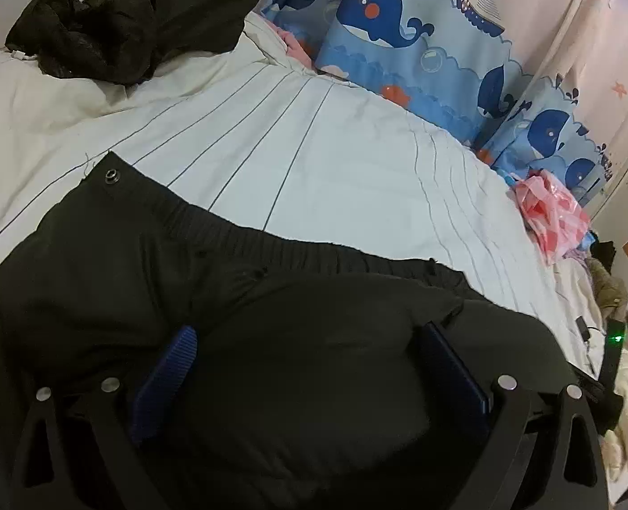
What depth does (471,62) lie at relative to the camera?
633mm

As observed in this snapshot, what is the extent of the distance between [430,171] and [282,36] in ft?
1.91

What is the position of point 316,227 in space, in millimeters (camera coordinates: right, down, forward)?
(3, -31, 306)

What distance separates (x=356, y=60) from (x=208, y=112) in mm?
555

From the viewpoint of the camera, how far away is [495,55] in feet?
1.95

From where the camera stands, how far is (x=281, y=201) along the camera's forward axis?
309 mm

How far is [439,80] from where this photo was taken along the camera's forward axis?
69.9cm

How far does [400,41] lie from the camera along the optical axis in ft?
2.04

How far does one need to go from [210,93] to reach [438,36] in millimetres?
726

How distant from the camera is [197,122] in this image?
0.35 meters

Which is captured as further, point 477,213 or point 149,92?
point 477,213

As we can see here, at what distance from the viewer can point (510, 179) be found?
2.351 ft

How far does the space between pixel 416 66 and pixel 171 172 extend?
808 mm

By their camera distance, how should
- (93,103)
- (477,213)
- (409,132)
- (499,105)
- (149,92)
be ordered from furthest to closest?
(499,105), (409,132), (477,213), (149,92), (93,103)

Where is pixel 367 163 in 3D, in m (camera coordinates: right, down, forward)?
(0.094, -0.159, 0.457)

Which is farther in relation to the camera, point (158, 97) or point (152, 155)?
point (158, 97)

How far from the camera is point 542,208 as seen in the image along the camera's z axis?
603mm

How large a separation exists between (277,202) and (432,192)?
343 mm

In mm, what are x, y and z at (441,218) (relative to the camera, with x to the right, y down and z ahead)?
(222, -62, 439)

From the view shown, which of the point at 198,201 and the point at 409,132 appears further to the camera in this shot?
the point at 409,132

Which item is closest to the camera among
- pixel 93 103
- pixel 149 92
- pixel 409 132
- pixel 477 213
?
pixel 93 103

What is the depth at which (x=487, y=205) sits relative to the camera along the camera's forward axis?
0.57 m

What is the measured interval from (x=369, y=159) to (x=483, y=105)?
2.281 feet
